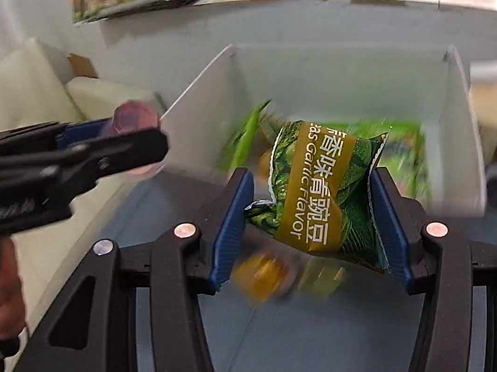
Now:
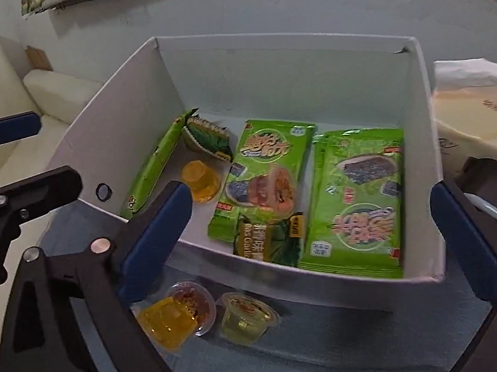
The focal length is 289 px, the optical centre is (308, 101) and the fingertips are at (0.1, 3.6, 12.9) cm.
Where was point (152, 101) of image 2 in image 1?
[227, 102]
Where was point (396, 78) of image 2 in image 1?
[438, 80]
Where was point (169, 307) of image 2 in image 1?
[259, 265]
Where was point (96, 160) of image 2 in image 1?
[179, 151]
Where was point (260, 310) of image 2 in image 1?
[335, 268]
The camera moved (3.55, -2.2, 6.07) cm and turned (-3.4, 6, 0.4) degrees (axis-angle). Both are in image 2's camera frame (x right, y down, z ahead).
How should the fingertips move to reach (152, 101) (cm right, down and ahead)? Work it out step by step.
Match in image 1: (227, 102)
Lens distortion: too large to triangulate
Depth by eye ≈ 30.5 cm
Right of the camera ≈ -18.4 cm
Down from the camera ≈ 0.0 cm
Offset = (right, down, depth) - fingertips = (-18.4, 0.0, 30.5) - (0.1, 3.6, 12.9) = (-18.5, -3.6, 17.6) cm
Is that point where the fingertips would close? no
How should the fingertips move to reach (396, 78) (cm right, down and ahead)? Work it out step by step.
Match in image 1: (438, 80)
Lens distortion: large, but it mostly cancels out here
With the camera's turn undone = (438, 80) rotated by (3.4, -6, -0.4) degrees = (404, 63)
Parallax in y = 63 - 78 = -15 px
Pixels from centre = 63 - 101 = -38 px
Depth = (focal length * move down - pixels from centre * move ahead) / parallax = (289 * (-2.2) - (-38) * 6.07) / (-15) = (-635.8 - (-230.66)) / (-15) = -405.14 / (-15) = 27.0 cm
Right of the camera ≈ 8.5 cm
Down from the camera ≈ -2.2 cm
Offset = (right, down, depth) - fingertips = (8.5, -2.2, 27.0) - (0.1, 3.6, 12.9) = (8.4, -5.8, 14.1) cm
Is that point where the fingertips would close? no
